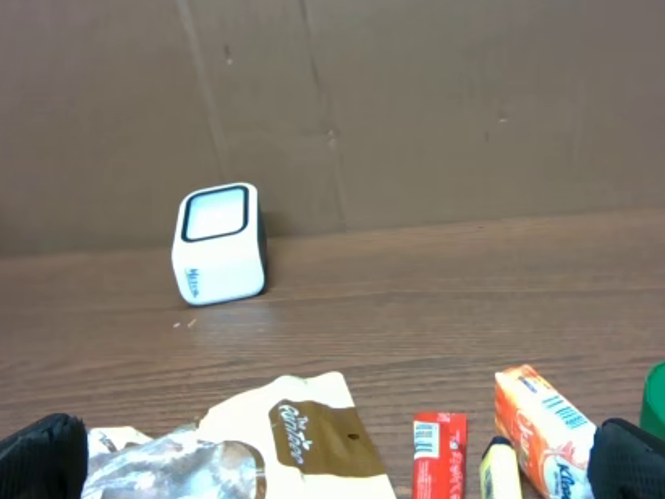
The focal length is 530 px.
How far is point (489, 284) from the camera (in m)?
0.486
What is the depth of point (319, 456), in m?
0.310
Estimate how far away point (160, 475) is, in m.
0.308
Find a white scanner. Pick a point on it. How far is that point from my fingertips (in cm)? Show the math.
Where the fingertips would meet: at (340, 443), depth ≈ 9.5 cm
White scanner: at (220, 245), depth ≈ 52.8 cm
Ahead = object depth − fingertip depth = 52.8 − 9.5 = 43.3 cm
Right of the fingertips ≈ -12.1 cm
Down from the fingertips ≈ -4.0 cm
Distance = √(ahead² + right² + down²) = √(43.3² + (-12.1)² + (-4.0)²) = 45.1 cm
